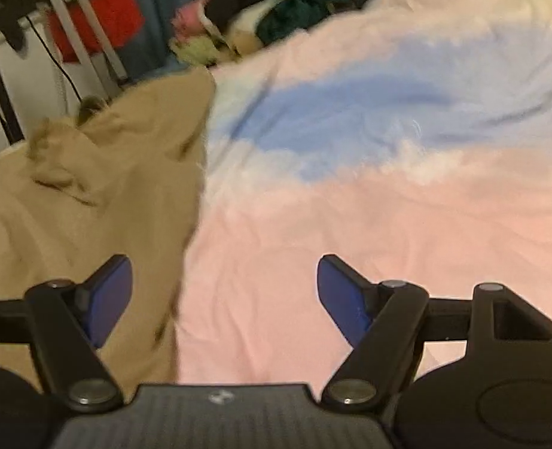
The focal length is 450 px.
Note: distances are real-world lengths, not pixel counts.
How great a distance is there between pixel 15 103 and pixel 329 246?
1918 millimetres

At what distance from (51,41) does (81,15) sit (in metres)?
0.140

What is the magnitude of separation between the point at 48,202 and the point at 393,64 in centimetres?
45.3

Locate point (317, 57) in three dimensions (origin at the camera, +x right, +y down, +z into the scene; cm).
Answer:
(6.2, -23.2, 59.4)

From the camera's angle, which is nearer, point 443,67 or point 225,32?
point 443,67

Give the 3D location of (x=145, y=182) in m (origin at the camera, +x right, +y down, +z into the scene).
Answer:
(-0.138, -0.044, 0.457)

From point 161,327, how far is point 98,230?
169 millimetres

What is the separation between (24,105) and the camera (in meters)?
1.730

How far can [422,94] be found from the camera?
1.464 feet

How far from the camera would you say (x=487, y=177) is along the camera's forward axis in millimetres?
323

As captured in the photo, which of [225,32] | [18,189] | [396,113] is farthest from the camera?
[225,32]

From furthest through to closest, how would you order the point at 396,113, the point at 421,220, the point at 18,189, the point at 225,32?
the point at 225,32 > the point at 18,189 > the point at 396,113 > the point at 421,220

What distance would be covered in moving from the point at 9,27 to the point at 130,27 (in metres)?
0.760

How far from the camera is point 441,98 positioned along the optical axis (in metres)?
0.430

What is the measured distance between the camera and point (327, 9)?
3.985 ft

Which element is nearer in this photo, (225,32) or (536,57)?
(536,57)

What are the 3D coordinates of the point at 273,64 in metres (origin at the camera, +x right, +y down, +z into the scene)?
(-0.001, -0.235, 0.629)

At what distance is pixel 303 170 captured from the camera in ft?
1.356

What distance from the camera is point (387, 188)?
1.162ft

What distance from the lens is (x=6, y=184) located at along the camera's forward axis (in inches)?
21.15

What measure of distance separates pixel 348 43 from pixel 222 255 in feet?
1.286

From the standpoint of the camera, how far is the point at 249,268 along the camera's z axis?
33.5 cm

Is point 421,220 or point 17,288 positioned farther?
point 17,288
